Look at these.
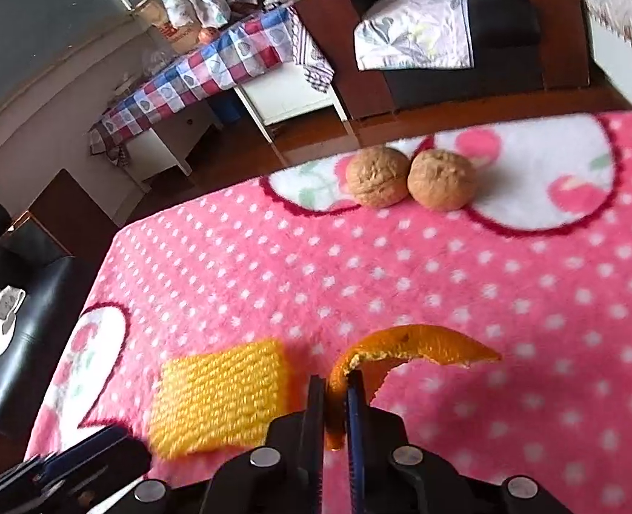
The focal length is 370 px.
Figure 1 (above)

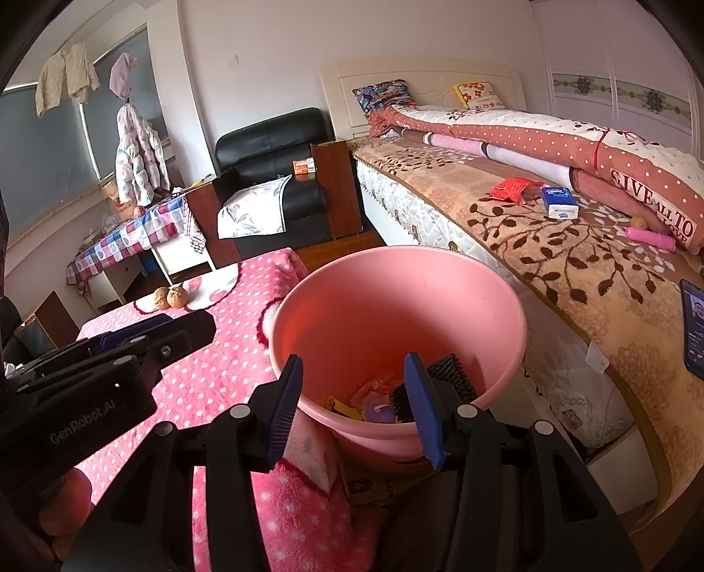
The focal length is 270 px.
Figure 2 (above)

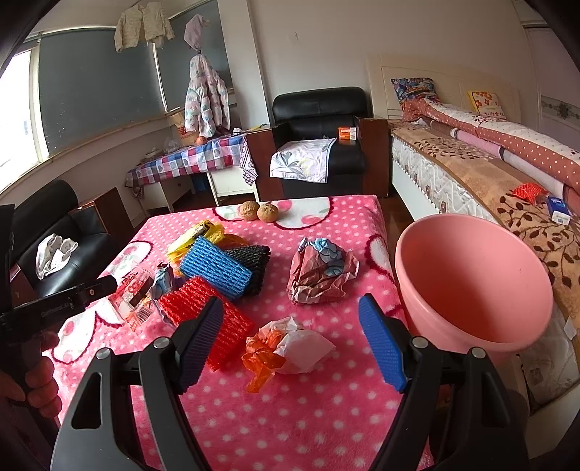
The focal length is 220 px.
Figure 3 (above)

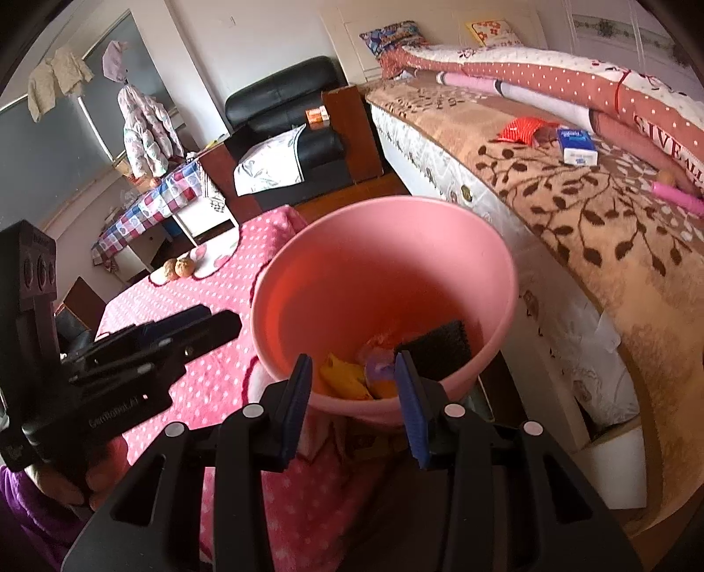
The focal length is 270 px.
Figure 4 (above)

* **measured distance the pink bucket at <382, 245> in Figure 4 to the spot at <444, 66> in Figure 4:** 35.7 inches.
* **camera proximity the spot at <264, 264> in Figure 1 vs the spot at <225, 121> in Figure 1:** The spot at <264, 264> in Figure 1.
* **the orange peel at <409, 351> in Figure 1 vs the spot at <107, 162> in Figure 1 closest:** The orange peel at <409, 351> in Figure 1.
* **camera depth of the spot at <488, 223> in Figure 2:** 15.4 inches.
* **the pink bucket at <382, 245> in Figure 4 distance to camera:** 12.2 inches.
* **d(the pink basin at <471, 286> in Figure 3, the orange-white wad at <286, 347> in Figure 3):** 12.8 inches.
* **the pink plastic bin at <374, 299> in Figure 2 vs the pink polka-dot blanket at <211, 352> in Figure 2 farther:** The pink plastic bin.
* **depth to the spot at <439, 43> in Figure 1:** 38.1 inches.
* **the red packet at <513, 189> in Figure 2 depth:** 15.0 inches.
